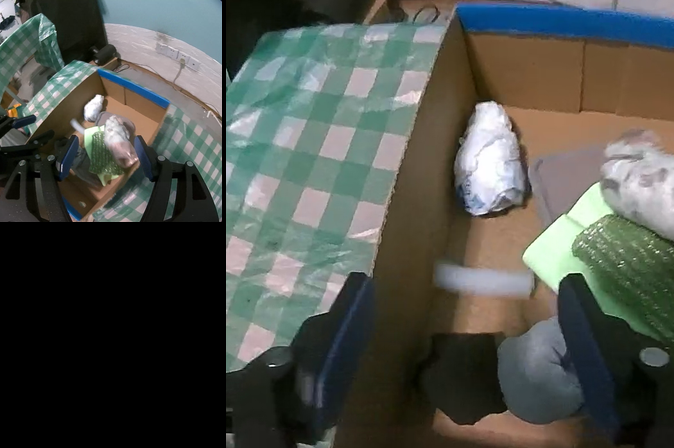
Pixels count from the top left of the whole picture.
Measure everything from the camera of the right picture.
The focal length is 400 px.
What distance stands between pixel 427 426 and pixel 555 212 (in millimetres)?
173

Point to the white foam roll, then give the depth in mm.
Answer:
(483, 281), 283 mm

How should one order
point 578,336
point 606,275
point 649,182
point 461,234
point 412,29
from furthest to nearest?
point 412,29
point 461,234
point 606,275
point 649,182
point 578,336

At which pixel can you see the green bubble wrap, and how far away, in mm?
[652, 291], 197 mm

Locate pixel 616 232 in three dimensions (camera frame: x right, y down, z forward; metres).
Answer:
(0.098, 0.007, 0.220)

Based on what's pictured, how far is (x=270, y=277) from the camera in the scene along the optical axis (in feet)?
1.059

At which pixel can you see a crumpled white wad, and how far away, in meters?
(491, 169), 0.269 meters

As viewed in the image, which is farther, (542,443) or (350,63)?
(350,63)

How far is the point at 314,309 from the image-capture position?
0.308 meters

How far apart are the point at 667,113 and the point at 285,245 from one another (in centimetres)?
35.6

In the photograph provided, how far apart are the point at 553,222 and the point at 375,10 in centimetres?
77.8

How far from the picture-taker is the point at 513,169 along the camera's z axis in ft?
0.892

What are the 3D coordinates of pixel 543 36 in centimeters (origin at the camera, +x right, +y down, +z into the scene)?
(6.8, -13.5, 25.6)

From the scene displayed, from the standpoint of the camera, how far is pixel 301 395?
0.238 feet

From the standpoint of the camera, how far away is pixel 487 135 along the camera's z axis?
28.1cm

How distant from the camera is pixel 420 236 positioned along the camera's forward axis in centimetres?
24.1

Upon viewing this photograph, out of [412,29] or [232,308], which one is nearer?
[232,308]

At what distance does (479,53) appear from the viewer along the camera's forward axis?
11.34 inches

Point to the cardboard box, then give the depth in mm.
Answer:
(402, 208), 210 mm

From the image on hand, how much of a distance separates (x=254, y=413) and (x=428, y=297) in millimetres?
208

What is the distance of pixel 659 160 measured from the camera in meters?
0.199
